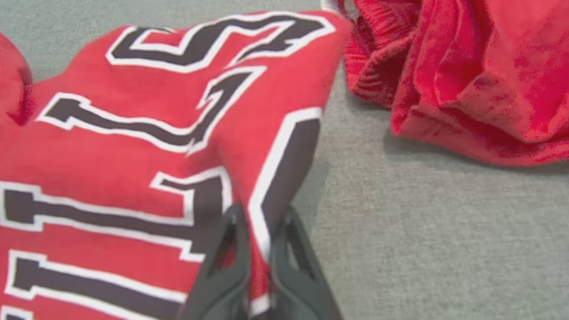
(1) Which is further off, the spot at x=556, y=242 or the spot at x=2, y=22?
Solution: The spot at x=2, y=22.
(2) whats closer to the camera the spot at x=333, y=166 or the spot at x=474, y=296
Solution: The spot at x=474, y=296.
(3) depth from camera for the spot at x=54, y=58
Solution: 236 millimeters.
(4) The spot at x=497, y=309 is how far from the camera?
Solution: 141 millimeters.
